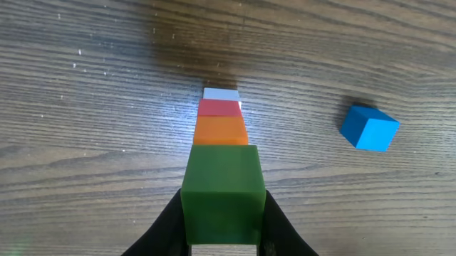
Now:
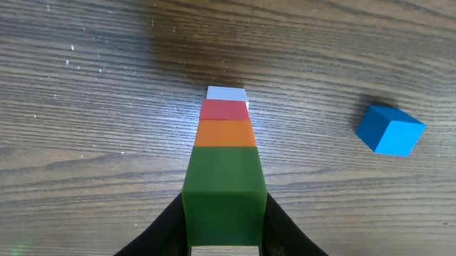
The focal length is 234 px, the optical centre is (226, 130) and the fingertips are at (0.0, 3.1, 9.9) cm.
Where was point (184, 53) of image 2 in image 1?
[182, 58]
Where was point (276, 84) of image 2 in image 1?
[266, 87]
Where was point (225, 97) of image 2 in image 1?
[220, 98]
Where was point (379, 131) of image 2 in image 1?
[359, 129]
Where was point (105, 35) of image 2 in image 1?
[111, 41]
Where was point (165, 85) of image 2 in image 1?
[165, 87]
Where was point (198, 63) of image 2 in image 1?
[195, 67]
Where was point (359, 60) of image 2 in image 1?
[340, 65]
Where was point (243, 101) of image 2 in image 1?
[236, 101]
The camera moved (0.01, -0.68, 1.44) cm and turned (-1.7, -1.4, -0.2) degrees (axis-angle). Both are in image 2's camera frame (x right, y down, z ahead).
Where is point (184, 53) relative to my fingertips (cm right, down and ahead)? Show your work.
Match in image 1: (182, 58)
Lens distortion: small
With the camera's turn undone = (182, 58) rotated by (1.7, 1.4, 0.2) degrees = (188, 51)
Parallax in x = 188 - 184 = 4 px, too small to triangulate
Depth ~ 15.1 cm
Right of the camera = (x - centre x) * depth / focal length = (184 - 226) * 15.1 / 234 = -2.7 cm
Down from the camera = (y - centre y) * depth / focal length = (53 - 130) * 15.1 / 234 = -5.0 cm
Offset = (right, down, depth) - fingertips = (-2.7, -5.0, 15.1) - (0.0, 3.1, 9.9) = (-2.7, -8.1, 5.2) cm
Between the fingers? no
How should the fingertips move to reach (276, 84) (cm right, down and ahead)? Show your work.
Match in image 1: (266, 87)
Lens distortion: small
With the camera's turn undone = (266, 87) rotated by (1.7, 1.4, 0.2) degrees = (272, 80)
Parallax in x = 272 - 276 = -4 px, too small to triangulate
Depth ~ 16.3 cm
Right of the camera = (x - centre x) * depth / focal length = (276 - 226) * 16.3 / 234 = 3.5 cm
Down from the camera = (y - centre y) * depth / focal length = (84 - 130) * 16.3 / 234 = -3.2 cm
Offset = (right, down, depth) - fingertips = (3.5, -3.2, 16.3) - (0.0, 3.1, 9.9) = (3.5, -6.3, 6.4) cm
Between the fingers? no
